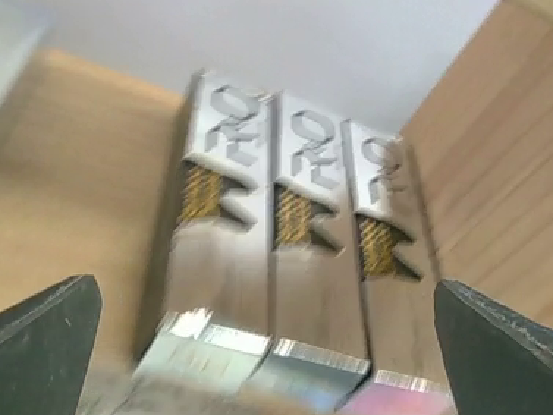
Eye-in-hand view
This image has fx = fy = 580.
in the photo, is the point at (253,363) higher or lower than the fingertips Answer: lower
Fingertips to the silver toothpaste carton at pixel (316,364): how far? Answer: 4.1 inches
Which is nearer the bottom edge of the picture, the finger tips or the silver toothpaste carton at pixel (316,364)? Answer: the silver toothpaste carton at pixel (316,364)
